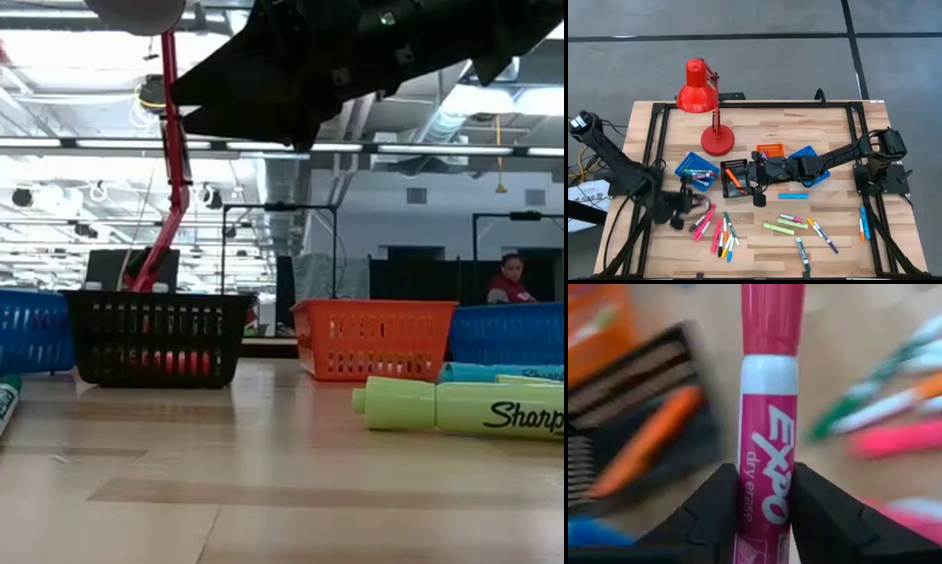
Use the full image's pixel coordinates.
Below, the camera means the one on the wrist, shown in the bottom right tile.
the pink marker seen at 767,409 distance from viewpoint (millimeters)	91
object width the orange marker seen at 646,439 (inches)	0.9
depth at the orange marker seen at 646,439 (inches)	10.7
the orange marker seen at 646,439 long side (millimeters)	117
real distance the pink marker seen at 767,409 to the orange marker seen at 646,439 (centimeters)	19.8
